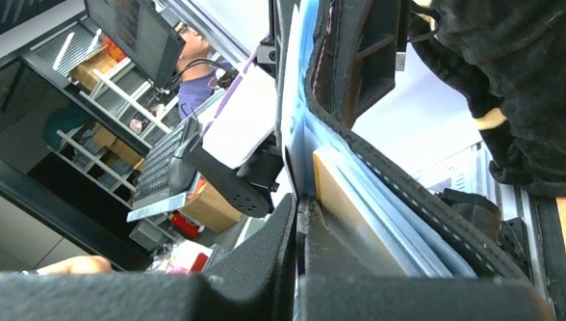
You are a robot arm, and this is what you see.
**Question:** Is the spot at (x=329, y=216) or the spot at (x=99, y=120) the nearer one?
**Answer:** the spot at (x=329, y=216)

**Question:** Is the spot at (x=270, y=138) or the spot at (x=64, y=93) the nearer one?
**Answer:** the spot at (x=270, y=138)

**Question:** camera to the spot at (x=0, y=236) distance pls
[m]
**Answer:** about 4.03 meters

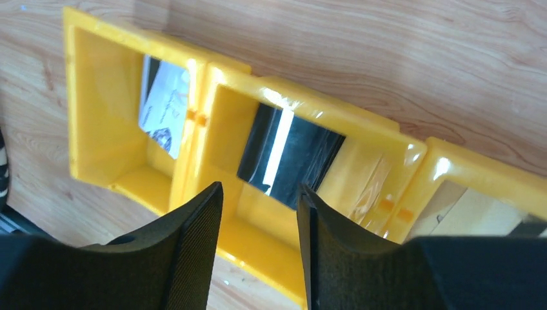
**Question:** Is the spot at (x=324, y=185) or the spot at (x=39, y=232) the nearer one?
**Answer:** the spot at (x=324, y=185)

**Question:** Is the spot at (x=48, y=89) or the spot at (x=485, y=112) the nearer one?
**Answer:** the spot at (x=485, y=112)

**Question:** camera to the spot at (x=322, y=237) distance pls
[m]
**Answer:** about 0.08 meters

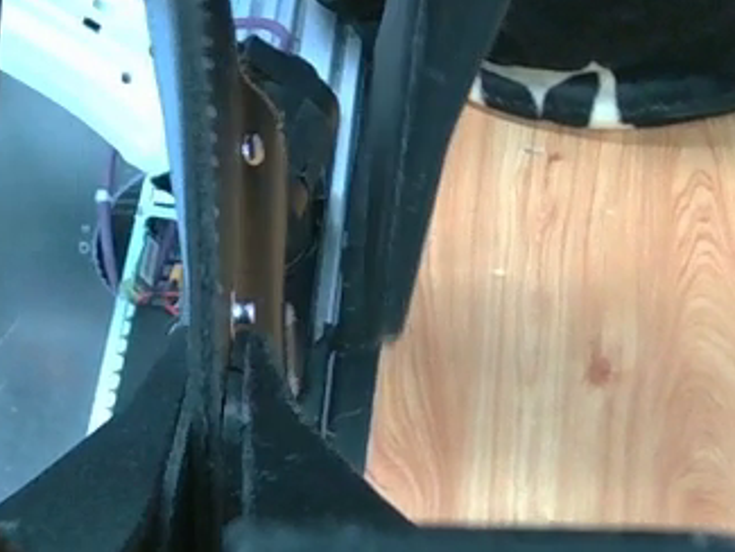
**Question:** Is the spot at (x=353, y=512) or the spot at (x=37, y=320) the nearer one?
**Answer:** the spot at (x=353, y=512)

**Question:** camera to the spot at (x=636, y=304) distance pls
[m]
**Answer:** about 0.54 meters

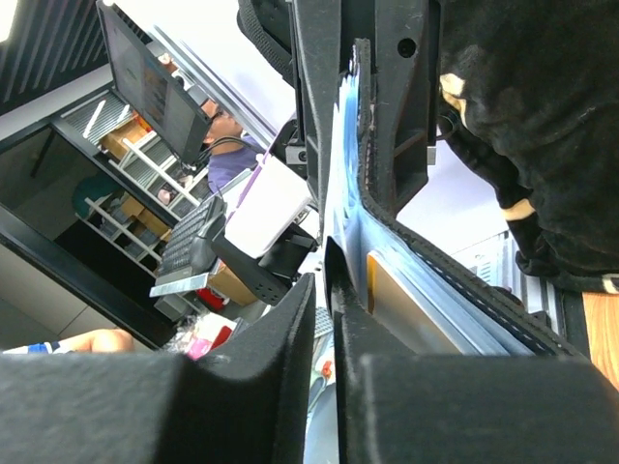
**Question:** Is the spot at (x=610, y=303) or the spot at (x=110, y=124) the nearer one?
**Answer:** the spot at (x=610, y=303)

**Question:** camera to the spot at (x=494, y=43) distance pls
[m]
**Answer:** about 0.35 meters

